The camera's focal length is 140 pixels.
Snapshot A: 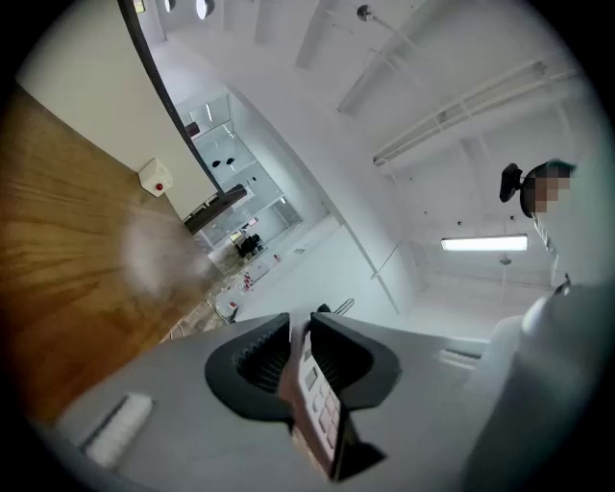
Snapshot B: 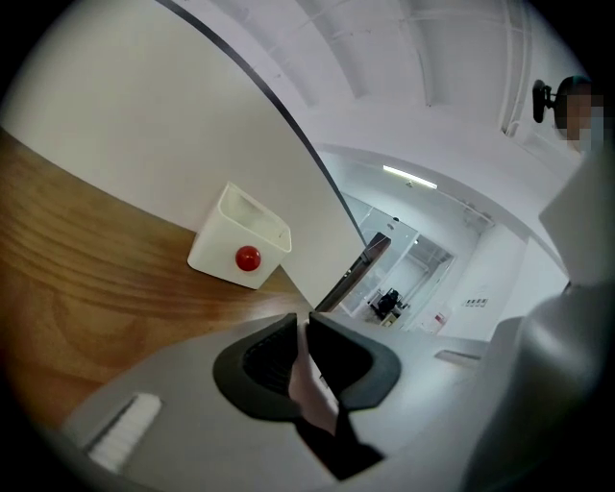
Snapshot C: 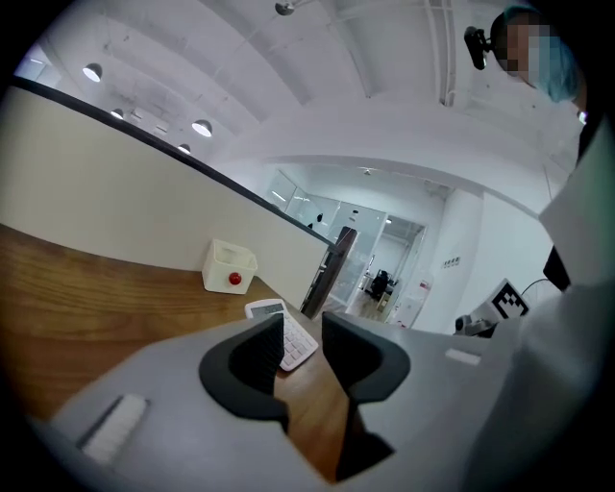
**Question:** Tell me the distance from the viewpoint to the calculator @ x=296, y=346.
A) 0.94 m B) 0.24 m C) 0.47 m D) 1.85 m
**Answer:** B

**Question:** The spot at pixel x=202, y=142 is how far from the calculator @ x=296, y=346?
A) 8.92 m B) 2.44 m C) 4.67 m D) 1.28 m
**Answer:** C

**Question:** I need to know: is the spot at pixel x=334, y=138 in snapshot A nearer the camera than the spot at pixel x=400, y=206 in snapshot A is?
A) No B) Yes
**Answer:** B

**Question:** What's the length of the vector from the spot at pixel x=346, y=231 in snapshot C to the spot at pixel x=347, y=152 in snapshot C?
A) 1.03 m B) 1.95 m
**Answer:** A

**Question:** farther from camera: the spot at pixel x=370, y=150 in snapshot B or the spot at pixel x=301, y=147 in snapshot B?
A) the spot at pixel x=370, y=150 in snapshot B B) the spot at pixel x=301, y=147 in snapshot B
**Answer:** A

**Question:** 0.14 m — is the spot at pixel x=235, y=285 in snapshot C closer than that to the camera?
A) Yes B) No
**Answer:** B

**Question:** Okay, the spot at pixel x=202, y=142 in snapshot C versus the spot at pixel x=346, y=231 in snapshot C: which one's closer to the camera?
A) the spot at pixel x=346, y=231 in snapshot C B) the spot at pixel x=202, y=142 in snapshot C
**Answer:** A

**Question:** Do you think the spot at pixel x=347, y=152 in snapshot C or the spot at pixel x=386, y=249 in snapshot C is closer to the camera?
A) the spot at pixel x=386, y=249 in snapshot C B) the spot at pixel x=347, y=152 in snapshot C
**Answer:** B

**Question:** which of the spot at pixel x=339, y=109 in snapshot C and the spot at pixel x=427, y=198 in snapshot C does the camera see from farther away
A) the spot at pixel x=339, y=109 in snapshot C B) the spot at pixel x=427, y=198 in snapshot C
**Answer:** B

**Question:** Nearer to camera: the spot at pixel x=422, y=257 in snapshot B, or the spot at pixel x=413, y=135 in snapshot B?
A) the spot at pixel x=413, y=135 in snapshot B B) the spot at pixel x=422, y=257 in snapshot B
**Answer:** A

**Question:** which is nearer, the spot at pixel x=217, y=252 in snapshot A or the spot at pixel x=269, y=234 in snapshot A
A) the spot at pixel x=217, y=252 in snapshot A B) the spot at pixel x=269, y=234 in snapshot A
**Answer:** A

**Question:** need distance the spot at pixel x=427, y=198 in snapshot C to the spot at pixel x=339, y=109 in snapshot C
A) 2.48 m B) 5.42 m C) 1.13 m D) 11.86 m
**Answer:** A

